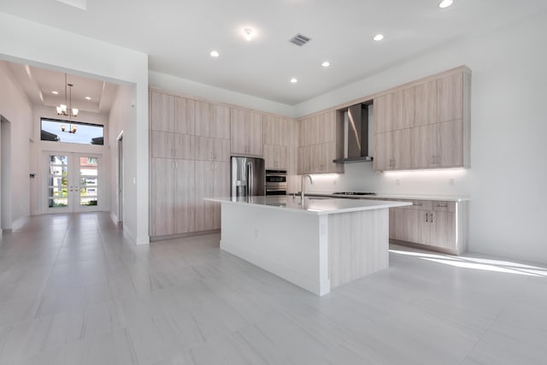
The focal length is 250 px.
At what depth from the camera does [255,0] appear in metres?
2.95

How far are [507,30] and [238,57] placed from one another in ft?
13.2

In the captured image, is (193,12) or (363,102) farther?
(363,102)

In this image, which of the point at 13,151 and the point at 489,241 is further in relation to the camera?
the point at 13,151

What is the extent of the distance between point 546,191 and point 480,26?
7.83 ft

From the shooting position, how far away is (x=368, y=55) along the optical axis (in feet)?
13.9

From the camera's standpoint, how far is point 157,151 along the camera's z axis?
14.9ft

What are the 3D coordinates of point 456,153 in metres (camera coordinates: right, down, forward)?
(2.75, -0.44, 3.71)

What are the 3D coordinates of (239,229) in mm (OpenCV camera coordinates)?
(-485, 676, 3561)

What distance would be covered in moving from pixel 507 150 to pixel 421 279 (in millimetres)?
2397

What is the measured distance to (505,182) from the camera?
3502mm

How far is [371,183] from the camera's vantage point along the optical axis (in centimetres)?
521

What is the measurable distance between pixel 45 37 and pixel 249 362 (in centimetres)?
474

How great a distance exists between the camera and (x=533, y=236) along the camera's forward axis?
3.28m

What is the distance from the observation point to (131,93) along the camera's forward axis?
15.4 ft

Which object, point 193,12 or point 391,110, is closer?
point 193,12

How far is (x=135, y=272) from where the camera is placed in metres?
2.89

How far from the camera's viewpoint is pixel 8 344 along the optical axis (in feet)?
5.15

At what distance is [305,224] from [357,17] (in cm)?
280

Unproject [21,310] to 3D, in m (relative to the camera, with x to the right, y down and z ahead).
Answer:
(-2.02, 1.03, 1.99)

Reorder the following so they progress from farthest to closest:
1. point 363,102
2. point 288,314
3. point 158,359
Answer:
point 363,102 → point 288,314 → point 158,359

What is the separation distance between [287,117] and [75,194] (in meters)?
8.16

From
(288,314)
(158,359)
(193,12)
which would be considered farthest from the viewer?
(193,12)
